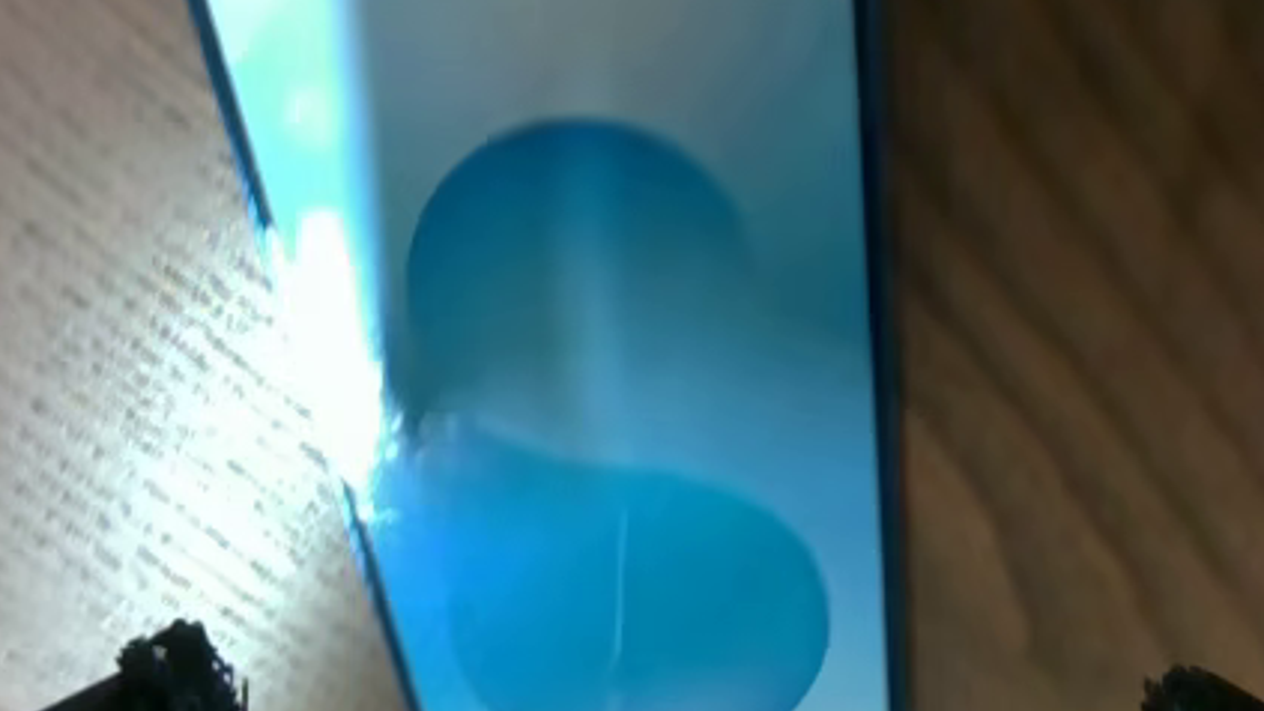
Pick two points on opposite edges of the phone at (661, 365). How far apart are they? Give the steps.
Actual size ≈ 7.7 cm
Edge pixels: (308, 407), (887, 339)
Apparent size = √((887 − 308)² + (407 − 339)²) = 583 px
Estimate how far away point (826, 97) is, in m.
0.116
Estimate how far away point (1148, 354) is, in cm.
14.1
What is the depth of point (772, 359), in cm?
12.9
